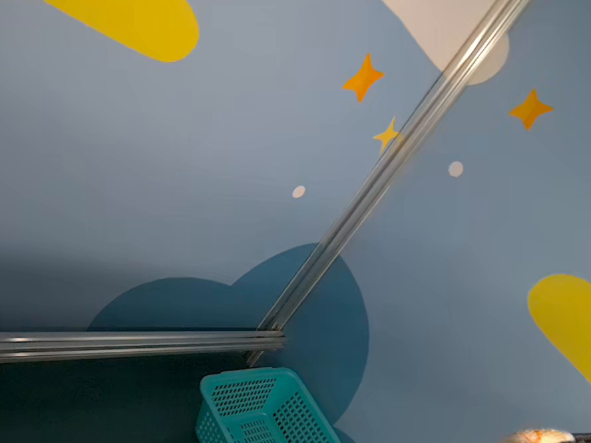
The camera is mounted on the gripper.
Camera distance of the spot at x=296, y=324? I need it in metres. 0.942 m
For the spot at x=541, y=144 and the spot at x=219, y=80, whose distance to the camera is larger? the spot at x=541, y=144
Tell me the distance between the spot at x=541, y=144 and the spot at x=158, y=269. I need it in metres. 0.632 m
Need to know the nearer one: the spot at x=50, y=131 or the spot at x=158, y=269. the spot at x=50, y=131
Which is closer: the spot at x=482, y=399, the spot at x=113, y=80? the spot at x=113, y=80
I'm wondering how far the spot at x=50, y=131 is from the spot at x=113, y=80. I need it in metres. 0.088 m
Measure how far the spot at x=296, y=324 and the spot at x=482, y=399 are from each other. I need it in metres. 0.393 m
